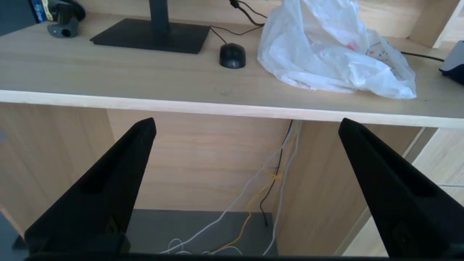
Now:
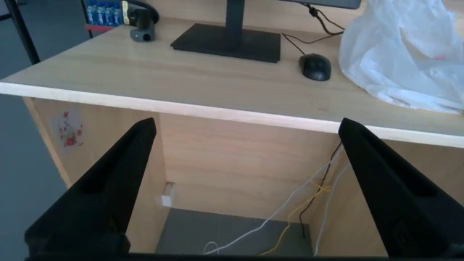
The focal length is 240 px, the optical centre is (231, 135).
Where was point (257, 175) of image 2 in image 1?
[215, 168]
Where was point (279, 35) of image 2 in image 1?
[208, 27]
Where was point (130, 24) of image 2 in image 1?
[53, 20]
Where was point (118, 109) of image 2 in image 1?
[49, 108]
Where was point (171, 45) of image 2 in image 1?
[91, 40]
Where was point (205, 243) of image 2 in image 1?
[169, 241]
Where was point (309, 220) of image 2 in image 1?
[272, 209]
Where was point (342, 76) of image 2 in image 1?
[256, 63]
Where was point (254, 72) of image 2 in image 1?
[171, 62]
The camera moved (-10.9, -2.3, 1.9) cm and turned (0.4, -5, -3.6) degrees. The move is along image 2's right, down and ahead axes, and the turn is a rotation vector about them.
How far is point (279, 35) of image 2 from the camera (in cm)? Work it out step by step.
In image 1: (208, 27)
Lens distortion: small
Corrected for the turn = (208, 27) rotated by (-0.4, 5, 3.6) degrees = (236, 29)
Shift in x = 236 - 279 = -43 px
Pixels from centre = 236 - 231 = 5 px
Depth = (focal length * move right - pixels from centre * move ahead) / shift = (240 * (-10.9) - 5 * 1.9) / (-43) = (-2616 - 9.5) / (-43) = -2625.5 / (-43) = 61.1 cm
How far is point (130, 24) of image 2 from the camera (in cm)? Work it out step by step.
In image 1: (53, 20)
Lens distortion: small
Corrected for the turn = (53, 20) rotated by (-0.4, 5, 3.6) degrees = (91, 19)
Shift in x = 91 - 130 = -39 px
Pixels from centre = 91 - 231 = -140 px
Depth = (focal length * move right - pixels from centre * move ahead) / shift = (240 * (-10.9) - (-140) * 1.9) / (-39) = (-2616 - (-266)) / (-39) = -2350 / (-39) = 60.3 cm
